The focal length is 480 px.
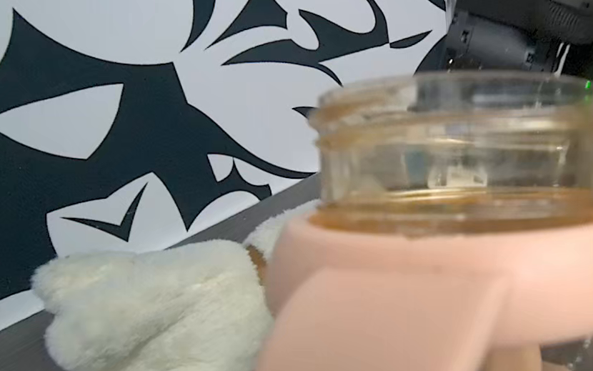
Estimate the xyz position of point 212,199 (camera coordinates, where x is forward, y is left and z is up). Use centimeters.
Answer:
(70.8, 9.7, -1.9)

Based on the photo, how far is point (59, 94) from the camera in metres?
0.601

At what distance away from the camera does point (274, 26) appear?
2.320 feet

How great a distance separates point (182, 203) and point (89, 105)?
0.141m

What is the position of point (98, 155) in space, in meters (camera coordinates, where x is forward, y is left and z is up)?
(0.631, 0.197, 0.028)

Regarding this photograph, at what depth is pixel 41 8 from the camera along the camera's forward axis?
577 millimetres

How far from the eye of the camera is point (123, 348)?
1.194ft

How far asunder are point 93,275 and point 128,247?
10.68 inches

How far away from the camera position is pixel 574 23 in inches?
8.00

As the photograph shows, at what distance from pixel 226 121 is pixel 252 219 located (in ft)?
0.408

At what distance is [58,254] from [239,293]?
30.5 cm

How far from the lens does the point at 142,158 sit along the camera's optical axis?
2.151 feet

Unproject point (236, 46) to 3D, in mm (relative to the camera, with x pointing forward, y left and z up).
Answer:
(685, 63, 164)

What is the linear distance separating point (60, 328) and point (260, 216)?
350mm

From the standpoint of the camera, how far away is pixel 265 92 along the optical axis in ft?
2.356

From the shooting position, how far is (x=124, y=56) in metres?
0.623

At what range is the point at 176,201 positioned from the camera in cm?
68.4
